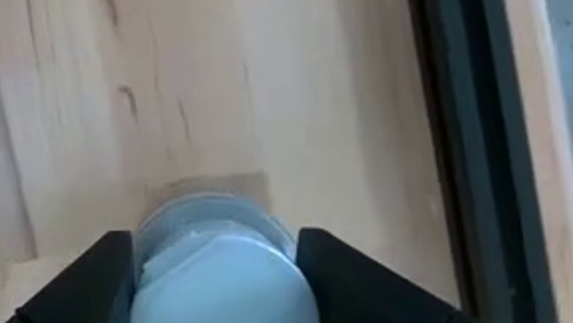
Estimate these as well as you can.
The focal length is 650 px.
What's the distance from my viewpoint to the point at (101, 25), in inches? Close to 7.6 inches.
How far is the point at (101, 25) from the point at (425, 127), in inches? My estimate is 4.1 inches.
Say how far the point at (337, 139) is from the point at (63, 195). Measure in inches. It comes to 3.4 inches.
